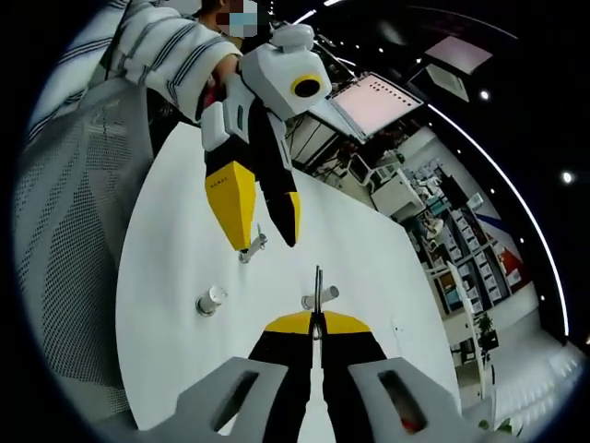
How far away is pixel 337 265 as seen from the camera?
43.2 cm

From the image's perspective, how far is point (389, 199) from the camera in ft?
11.129

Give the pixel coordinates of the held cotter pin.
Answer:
[317,291]

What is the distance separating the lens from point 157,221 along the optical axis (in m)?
0.210

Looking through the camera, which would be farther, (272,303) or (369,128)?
(369,128)

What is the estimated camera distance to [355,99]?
23.66 inches

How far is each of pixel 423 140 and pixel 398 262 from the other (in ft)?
19.445

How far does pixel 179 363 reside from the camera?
0.456ft

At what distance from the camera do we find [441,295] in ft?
12.814

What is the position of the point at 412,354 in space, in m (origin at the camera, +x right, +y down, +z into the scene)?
(0.317, 0.387, 0.433)

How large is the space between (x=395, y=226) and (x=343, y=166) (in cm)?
149.0

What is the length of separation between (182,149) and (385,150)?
233.9 centimetres

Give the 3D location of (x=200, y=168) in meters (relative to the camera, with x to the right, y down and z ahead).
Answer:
(-0.198, -0.107, 0.312)

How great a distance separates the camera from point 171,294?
18.0 cm

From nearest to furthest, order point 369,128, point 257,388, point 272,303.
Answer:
point 257,388, point 272,303, point 369,128

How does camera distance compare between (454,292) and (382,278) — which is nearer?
(382,278)

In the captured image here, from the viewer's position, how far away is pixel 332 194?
2.029 feet

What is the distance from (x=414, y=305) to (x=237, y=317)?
0.646 meters
